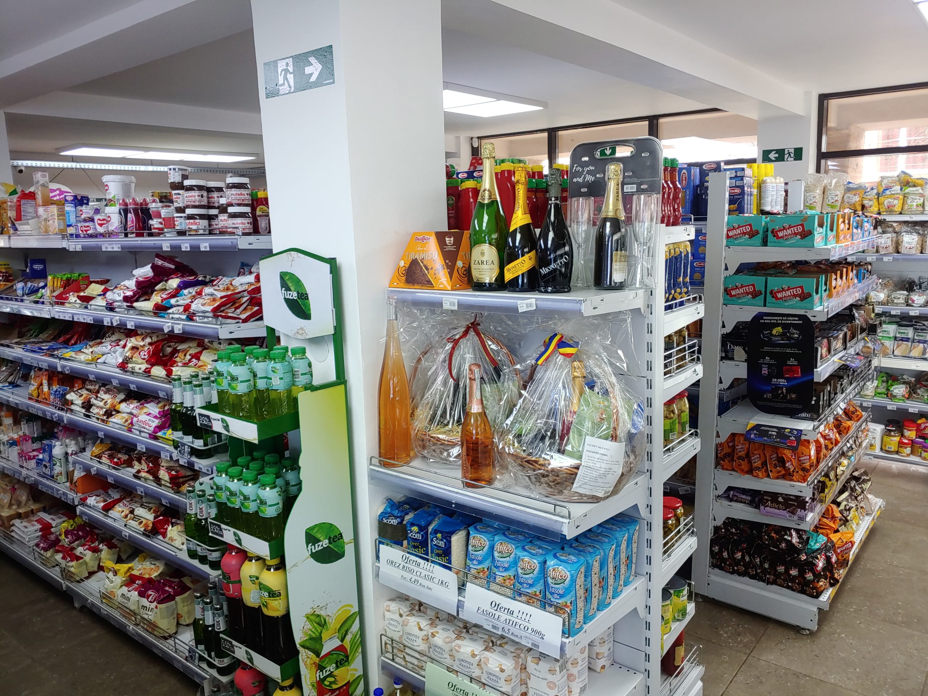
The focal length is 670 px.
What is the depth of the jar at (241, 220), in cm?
237.0
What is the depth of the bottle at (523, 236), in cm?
174.5
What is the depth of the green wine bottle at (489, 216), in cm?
182.0
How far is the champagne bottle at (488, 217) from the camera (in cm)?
182.0
